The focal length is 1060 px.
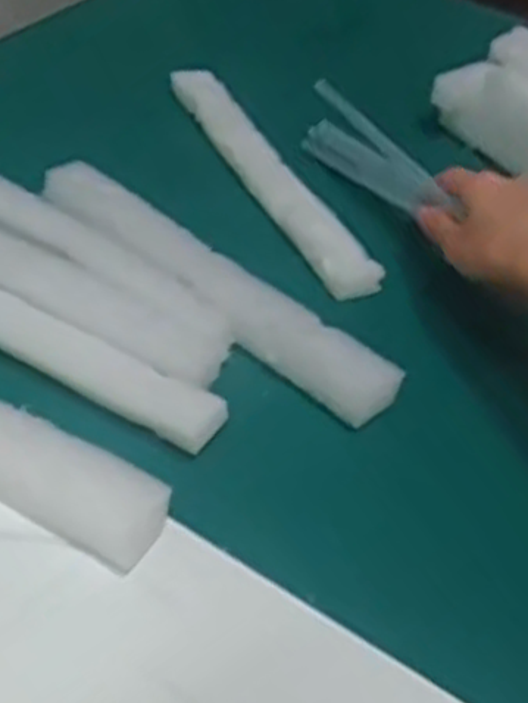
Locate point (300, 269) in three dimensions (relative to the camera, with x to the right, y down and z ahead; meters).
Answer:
(0.020, -0.045, 0.613)

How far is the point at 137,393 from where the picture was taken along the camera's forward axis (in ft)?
1.649

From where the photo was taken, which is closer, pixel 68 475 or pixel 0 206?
pixel 68 475

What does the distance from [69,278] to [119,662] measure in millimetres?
220

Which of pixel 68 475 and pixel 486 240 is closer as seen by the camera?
pixel 68 475

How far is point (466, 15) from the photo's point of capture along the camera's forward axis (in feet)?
2.937

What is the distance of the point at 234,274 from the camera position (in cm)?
56.9

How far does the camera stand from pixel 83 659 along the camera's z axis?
39.7cm

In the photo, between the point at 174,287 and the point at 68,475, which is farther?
the point at 174,287

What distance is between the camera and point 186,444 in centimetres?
48.8

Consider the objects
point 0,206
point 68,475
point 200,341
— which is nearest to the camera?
point 68,475

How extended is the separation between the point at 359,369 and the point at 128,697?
208 mm

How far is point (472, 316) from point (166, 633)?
0.274m

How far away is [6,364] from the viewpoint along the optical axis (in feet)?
1.707

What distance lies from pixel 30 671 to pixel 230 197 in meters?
0.355

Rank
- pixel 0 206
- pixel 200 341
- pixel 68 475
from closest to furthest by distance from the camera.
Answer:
pixel 68 475
pixel 200 341
pixel 0 206

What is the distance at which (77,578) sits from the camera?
422mm

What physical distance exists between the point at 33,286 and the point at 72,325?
1.39 inches

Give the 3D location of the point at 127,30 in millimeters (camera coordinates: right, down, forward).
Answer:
(-103, -237, 815)

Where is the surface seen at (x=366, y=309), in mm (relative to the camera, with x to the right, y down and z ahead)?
(56, -22, 592)

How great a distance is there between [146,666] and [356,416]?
0.173m

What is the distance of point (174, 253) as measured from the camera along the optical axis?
578 millimetres

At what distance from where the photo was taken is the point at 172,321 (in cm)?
52.9
